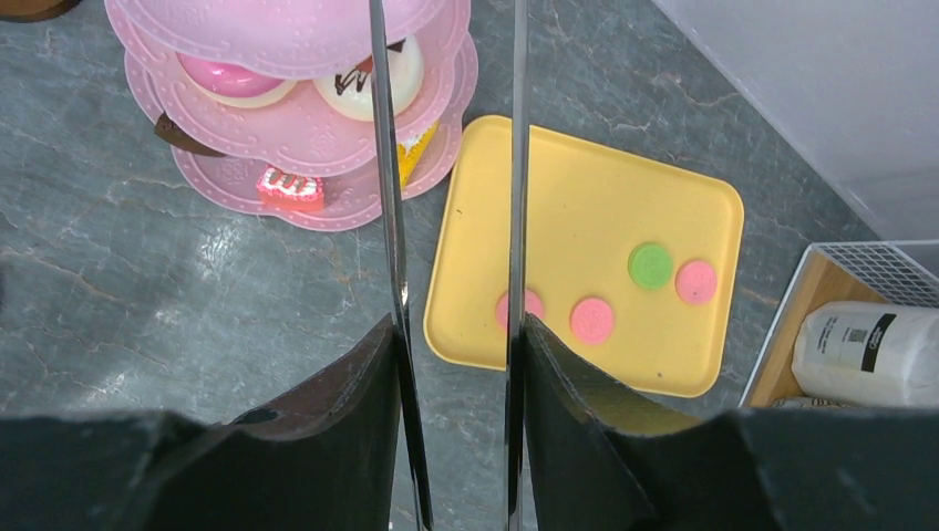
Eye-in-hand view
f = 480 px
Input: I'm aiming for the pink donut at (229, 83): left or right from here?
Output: left
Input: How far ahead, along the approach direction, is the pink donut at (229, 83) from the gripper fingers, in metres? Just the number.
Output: 0.164
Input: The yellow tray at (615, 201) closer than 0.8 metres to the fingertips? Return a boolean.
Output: true
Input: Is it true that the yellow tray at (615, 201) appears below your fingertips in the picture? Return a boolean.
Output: false
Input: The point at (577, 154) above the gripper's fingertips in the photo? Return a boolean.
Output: true
